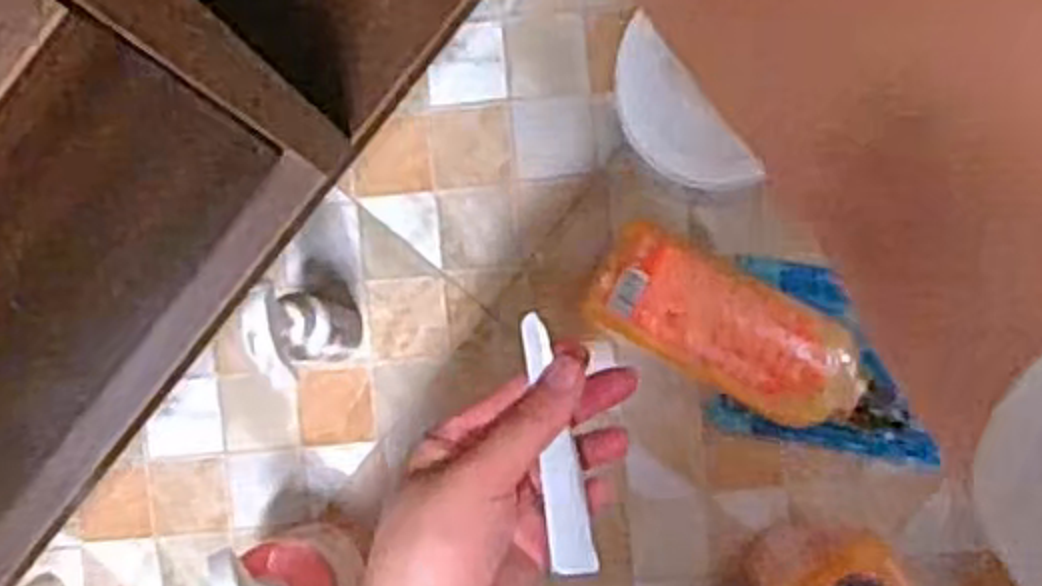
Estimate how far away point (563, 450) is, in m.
0.464
